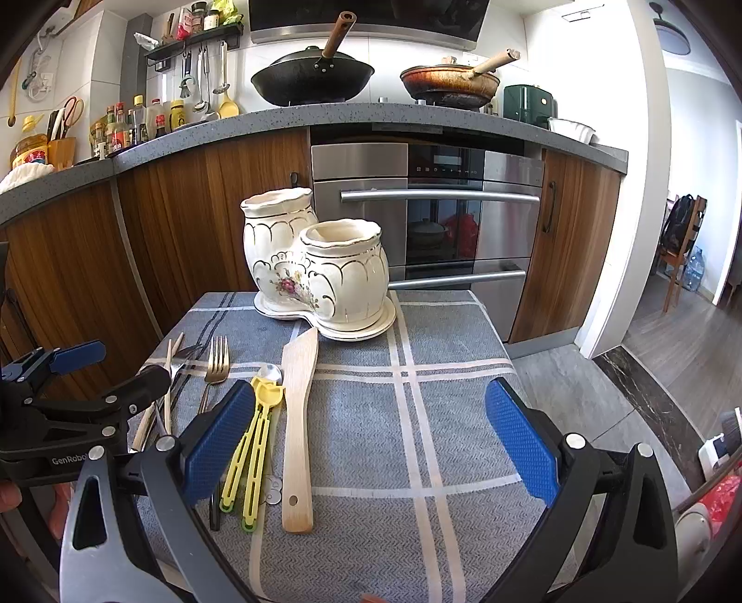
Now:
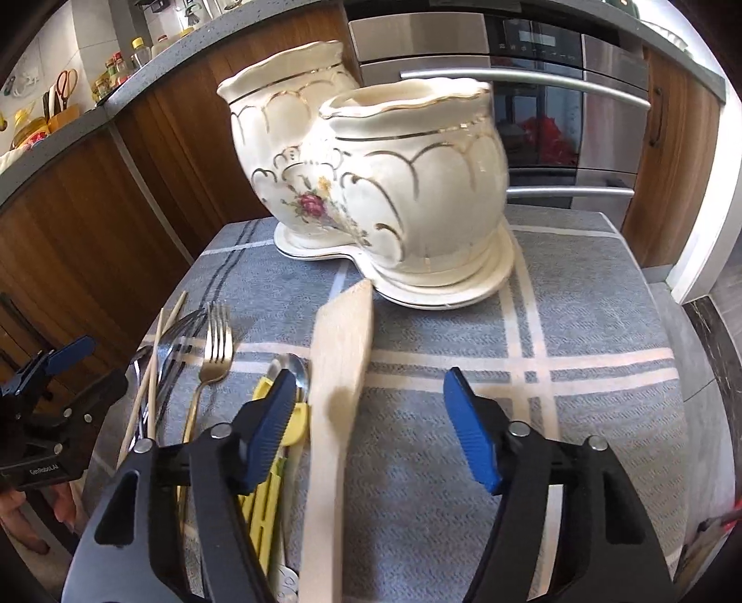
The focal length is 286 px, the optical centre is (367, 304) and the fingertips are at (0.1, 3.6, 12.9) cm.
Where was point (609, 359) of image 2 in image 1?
[455, 365]
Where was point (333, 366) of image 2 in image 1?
[296, 370]
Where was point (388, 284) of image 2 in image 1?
[325, 329]
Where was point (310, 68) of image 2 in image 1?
[296, 209]
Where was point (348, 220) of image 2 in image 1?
[308, 294]
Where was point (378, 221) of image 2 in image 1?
[324, 294]
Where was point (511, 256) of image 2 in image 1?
[393, 315]
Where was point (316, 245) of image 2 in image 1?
[283, 310]
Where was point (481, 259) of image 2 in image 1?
[375, 317]
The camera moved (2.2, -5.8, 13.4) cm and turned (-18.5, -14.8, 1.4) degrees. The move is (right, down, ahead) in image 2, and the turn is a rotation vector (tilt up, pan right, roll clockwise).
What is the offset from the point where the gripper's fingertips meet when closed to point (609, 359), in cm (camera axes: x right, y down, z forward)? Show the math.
Match in image 1: (455, 365)
Lens distortion: too large to triangulate
Estimated depth ≈ 11.6 cm
Right of the camera ≈ 13.7 cm
Down from the camera ≈ 3.1 cm
From the fingertips = (right, down, depth) − fingertips = (13.7, 3.1, 11.6) − (0.1, 3.6, 12.9) = (13.6, -0.5, -1.3) cm
If I closed now, would that point be between the fingertips? no
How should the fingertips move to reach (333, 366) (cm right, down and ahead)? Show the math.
Match in image 1: (296, 370)
Lens distortion: small
With the camera's turn undone = (296, 370) rotated by (18.5, 14.8, -1.4) degrees = (373, 276)
Parallax in y = 276 − 366 = -90 px
Pixels from centre = 276 − 304 = -28 px
Depth = (focal length × move down − pixels from centre × move ahead) ÷ parallax = (286 × (-5.8) − (-28) × 13.4) ÷ (-90) = (-1658.8 − (-375.2)) ÷ (-90) = -1283.6 ÷ (-90) = 14.3 cm
Right of the camera = (x − centre x) × depth ÷ focal length = (333 − 367) × 14.3 ÷ 286 = -1.7 cm
Down from the camera = (y − centre y) × depth ÷ focal length = (366 − 304) × 14.3 ÷ 286 = 3.1 cm
From the fingertips = (right, down, depth) − fingertips = (-1.7, 3.1, 14.3) − (0.1, 3.6, 12.9) = (-1.8, -0.5, 1.4) cm
If I closed now, would that point be between the fingertips? maybe
